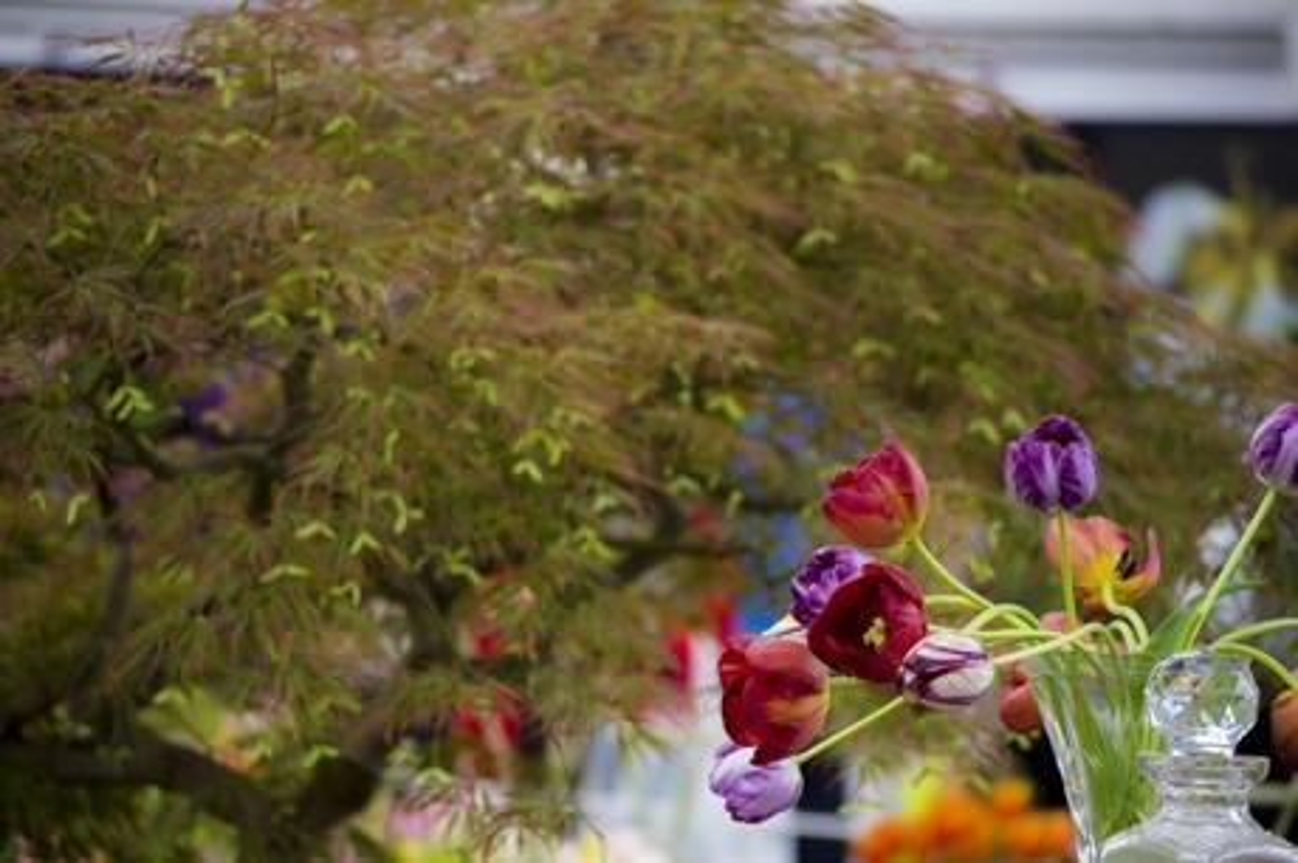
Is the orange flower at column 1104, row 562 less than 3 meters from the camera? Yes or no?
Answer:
Yes
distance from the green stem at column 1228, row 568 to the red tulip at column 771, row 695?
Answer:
Roughly 0.23 meters in a straight line.
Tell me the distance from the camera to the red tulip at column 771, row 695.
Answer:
1.52 meters, roughly.
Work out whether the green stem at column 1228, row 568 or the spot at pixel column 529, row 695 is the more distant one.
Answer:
The spot at pixel column 529, row 695 sits farther back.
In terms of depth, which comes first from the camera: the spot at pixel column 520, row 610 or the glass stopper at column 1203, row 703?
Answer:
The glass stopper at column 1203, row 703.
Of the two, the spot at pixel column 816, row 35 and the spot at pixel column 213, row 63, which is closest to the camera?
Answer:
The spot at pixel column 213, row 63, by the look of it.
